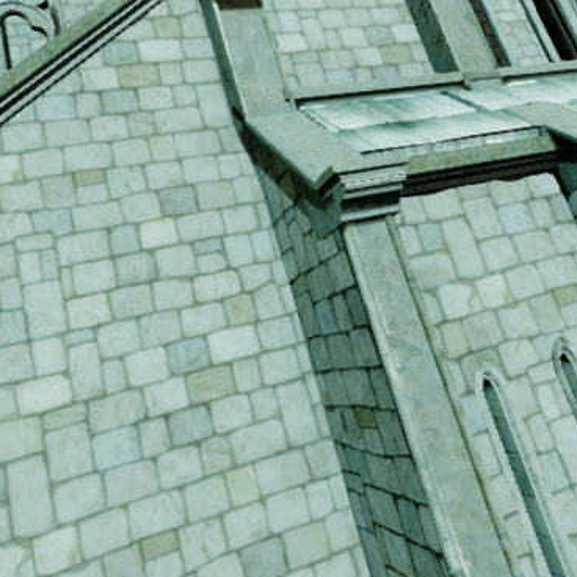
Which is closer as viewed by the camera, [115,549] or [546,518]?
[115,549]

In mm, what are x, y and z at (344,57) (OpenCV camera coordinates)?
(747, -3173, 6618)

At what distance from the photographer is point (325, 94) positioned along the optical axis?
5.84 m

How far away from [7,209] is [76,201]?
2.24 feet

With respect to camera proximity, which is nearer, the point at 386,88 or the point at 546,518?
the point at 546,518

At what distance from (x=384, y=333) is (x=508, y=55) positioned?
582 centimetres

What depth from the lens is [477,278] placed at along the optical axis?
5286 mm

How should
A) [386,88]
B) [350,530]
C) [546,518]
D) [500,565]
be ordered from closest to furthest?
[500,565] → [546,518] → [350,530] → [386,88]

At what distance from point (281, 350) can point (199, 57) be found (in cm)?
370

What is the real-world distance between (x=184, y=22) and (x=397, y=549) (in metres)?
6.08

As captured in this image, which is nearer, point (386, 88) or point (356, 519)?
point (356, 519)

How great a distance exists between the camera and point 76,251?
498 centimetres

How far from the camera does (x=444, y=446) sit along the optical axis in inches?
164

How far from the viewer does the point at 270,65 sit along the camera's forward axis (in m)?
5.71

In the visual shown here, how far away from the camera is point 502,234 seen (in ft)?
18.1

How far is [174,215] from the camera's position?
5.40 m

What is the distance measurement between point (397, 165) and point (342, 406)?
2297 mm

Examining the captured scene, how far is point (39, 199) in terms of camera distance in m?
4.94

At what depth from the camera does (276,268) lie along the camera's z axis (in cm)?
568

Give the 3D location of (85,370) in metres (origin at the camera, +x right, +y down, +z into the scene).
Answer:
(-1.98, 0.78, 4.81)

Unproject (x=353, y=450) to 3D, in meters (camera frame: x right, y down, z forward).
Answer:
(0.57, 1.47, 4.99)

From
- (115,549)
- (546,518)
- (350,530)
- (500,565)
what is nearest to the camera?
(500,565)

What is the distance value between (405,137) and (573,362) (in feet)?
9.19
